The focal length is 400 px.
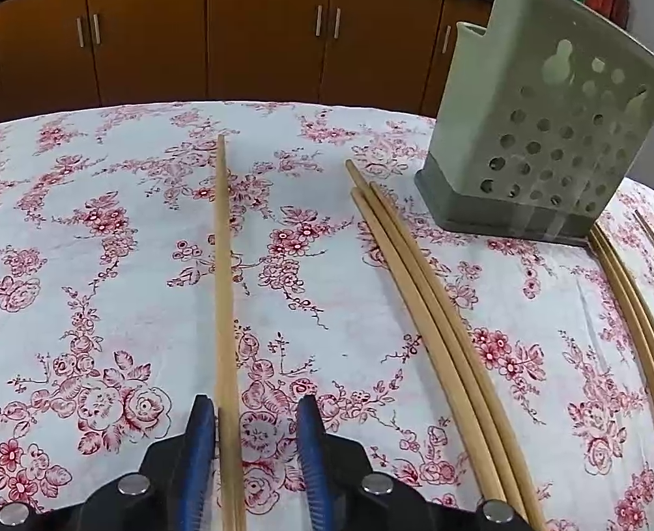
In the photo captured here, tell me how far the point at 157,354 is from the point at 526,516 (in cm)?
14.6

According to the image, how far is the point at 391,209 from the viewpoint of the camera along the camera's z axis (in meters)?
0.213

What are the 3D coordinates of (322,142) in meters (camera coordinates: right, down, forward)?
(-0.001, -0.082, 0.260)

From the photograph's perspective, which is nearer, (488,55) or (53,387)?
(53,387)

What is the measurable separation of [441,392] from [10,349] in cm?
17.0

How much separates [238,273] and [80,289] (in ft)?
0.228

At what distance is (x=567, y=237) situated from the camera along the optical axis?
0.236 m

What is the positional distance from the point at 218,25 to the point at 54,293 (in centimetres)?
122.1

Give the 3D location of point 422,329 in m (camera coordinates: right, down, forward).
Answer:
(0.040, 0.025, 0.161)

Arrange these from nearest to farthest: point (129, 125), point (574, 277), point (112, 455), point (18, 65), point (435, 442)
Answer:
point (112, 455), point (435, 442), point (574, 277), point (129, 125), point (18, 65)

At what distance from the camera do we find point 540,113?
16.8cm

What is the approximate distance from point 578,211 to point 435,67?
1.262 m

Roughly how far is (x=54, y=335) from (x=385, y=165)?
21.1 centimetres

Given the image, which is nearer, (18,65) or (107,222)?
(107,222)

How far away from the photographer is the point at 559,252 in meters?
0.230

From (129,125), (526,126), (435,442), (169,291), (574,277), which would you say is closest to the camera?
(435,442)

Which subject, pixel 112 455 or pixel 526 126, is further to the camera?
pixel 526 126

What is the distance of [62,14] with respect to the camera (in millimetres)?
889

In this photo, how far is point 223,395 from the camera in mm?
127

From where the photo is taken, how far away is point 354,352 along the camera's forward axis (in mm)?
149

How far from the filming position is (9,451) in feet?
0.300

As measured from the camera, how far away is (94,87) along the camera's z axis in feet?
3.636

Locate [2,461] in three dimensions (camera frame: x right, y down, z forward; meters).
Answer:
(-0.105, 0.063, 0.088)
